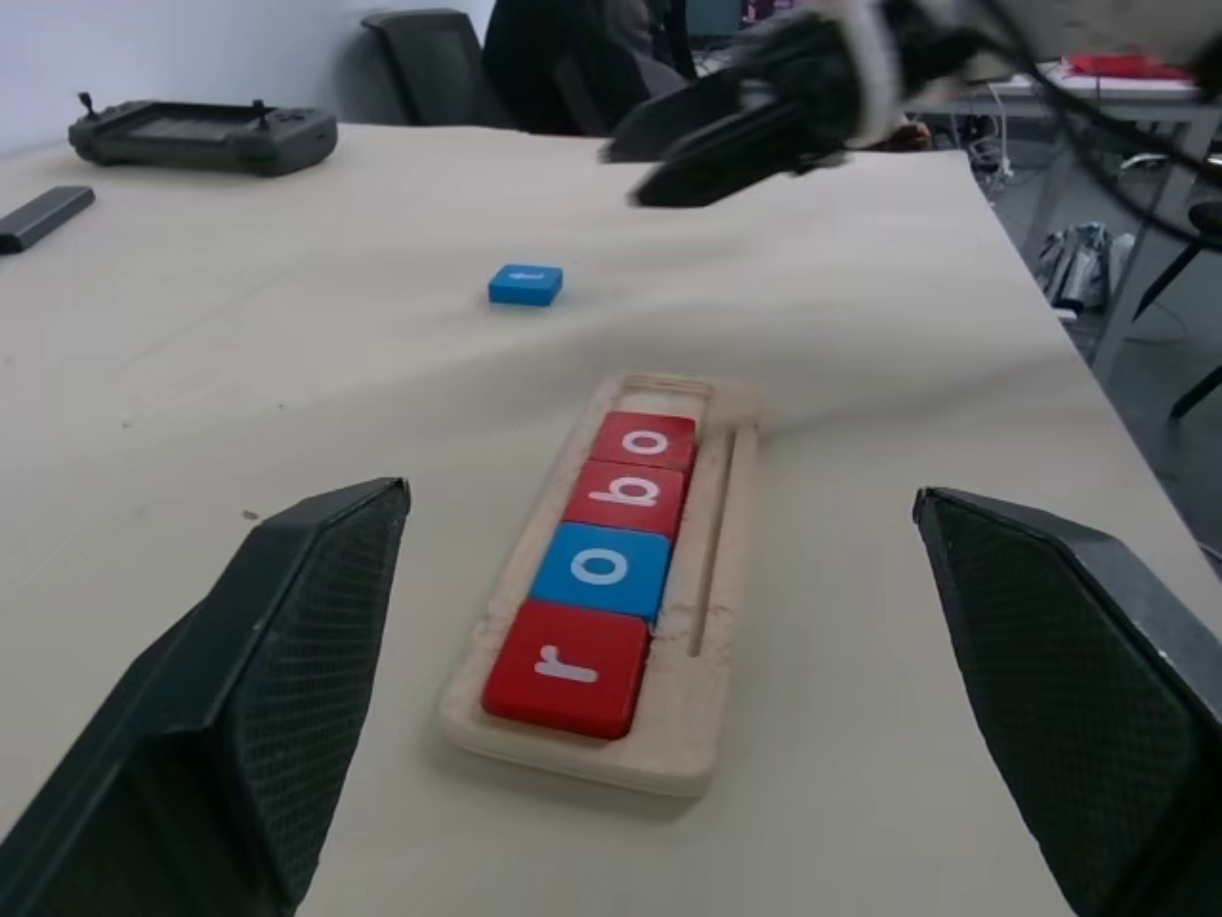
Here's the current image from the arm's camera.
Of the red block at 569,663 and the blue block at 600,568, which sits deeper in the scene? blue block
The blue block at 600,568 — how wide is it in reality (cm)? 3
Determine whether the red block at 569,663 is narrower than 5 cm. yes
